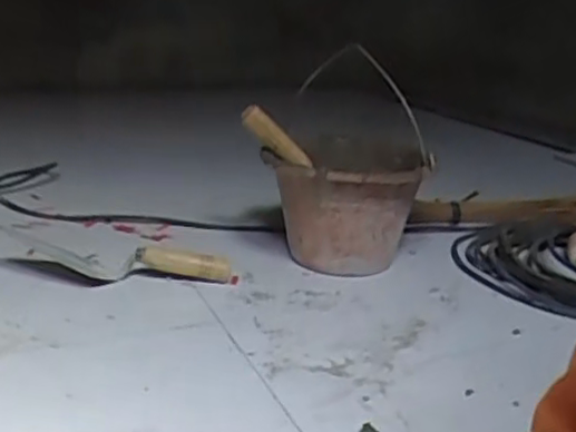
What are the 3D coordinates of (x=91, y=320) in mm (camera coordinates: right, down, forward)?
(-242, 129, 885)

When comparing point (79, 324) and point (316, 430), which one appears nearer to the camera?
point (316, 430)

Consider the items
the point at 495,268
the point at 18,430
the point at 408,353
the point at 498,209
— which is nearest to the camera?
the point at 18,430

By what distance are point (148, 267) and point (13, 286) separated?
7.19 inches

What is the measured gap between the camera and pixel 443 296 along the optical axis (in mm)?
1039

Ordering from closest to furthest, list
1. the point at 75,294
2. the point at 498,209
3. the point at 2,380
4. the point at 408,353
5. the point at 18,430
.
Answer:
the point at 18,430
the point at 2,380
the point at 408,353
the point at 75,294
the point at 498,209

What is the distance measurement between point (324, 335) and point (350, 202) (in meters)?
0.219

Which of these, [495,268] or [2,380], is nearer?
[2,380]

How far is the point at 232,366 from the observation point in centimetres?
80.1

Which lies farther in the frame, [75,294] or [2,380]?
[75,294]

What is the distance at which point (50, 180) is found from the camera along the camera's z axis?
4.941 feet

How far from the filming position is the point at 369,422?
70.0 centimetres

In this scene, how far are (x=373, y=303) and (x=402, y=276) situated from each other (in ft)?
0.393

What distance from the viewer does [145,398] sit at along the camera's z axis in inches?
28.52

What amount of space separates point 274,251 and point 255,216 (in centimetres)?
14.8

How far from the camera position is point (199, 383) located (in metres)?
0.755

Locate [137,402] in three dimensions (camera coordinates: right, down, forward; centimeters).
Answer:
(-15.0, 18.6, 71.4)

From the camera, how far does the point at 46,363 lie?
0.778 metres

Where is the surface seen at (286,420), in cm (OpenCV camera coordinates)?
(-0.1, 19.8, 70.0)

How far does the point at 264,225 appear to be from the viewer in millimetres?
1238

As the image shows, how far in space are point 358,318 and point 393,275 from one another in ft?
0.573

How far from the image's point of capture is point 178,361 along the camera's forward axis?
799 millimetres

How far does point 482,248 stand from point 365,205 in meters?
0.313
